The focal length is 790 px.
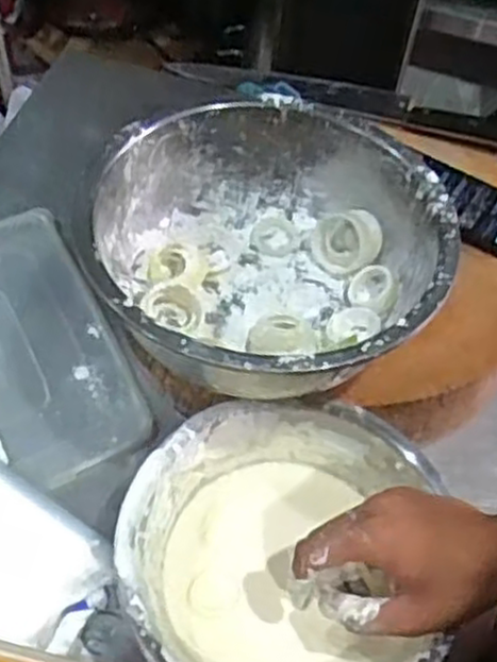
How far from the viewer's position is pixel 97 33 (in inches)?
65.44

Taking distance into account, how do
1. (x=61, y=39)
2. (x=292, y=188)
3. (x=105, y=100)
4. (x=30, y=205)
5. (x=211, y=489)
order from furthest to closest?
(x=61, y=39) → (x=105, y=100) → (x=30, y=205) → (x=292, y=188) → (x=211, y=489)

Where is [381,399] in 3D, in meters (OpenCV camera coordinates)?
(0.104, 0.054, 0.624)

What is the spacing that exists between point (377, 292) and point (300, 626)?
0.272 metres

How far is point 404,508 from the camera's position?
517 mm

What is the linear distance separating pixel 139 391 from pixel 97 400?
0.038 metres

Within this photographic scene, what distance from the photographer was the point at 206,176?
27.46 inches

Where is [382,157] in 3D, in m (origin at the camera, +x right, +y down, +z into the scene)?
(0.114, -0.147, 0.673)

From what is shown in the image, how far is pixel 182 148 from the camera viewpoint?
66.9cm

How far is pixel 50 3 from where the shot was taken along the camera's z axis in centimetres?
161.5

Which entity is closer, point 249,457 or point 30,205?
point 249,457

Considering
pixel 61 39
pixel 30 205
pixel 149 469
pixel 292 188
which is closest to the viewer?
pixel 149 469

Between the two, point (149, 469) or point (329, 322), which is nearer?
point (149, 469)

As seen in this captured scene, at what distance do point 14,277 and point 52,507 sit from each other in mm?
232

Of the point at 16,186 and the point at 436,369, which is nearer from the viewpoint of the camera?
the point at 436,369

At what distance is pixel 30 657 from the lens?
0.521m

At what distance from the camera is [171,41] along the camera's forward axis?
1.718 meters

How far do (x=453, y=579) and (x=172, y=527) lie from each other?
0.716 feet

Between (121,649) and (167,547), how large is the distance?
80 mm

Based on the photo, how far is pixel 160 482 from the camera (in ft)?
1.894

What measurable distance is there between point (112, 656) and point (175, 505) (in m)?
0.117

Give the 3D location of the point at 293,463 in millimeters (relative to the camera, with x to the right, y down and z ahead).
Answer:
(37, 109, 651)

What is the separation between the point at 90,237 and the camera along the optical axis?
56.1 cm
